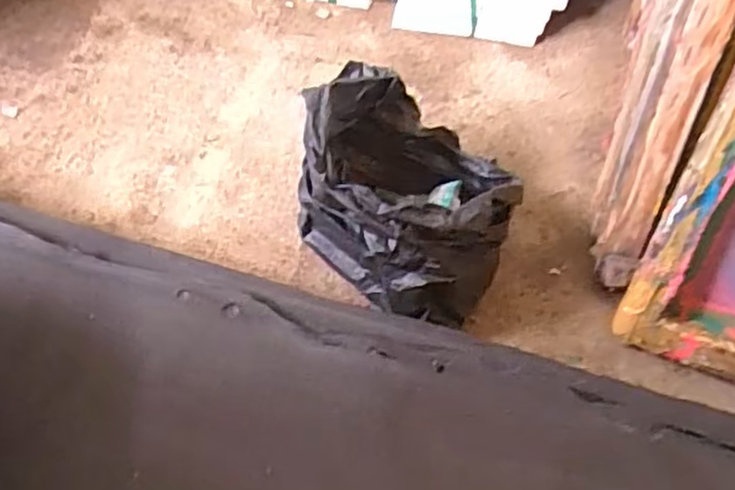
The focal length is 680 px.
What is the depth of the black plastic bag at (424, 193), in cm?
53.1
